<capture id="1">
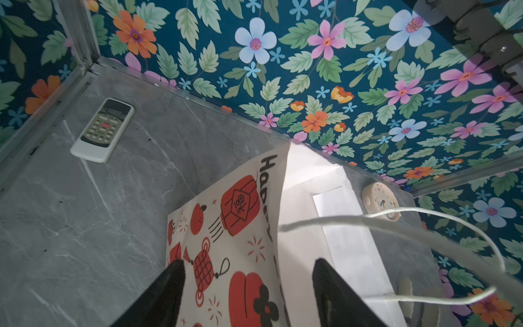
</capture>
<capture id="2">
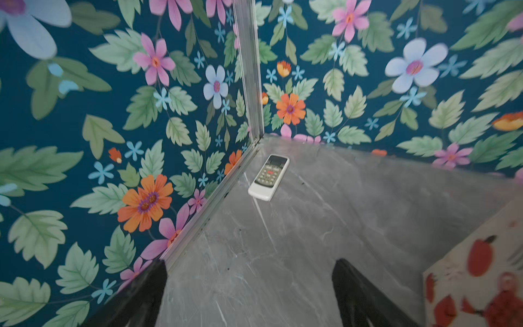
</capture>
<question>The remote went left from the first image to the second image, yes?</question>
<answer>No</answer>
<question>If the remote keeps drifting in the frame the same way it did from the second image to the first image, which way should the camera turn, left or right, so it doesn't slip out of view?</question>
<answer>Left</answer>
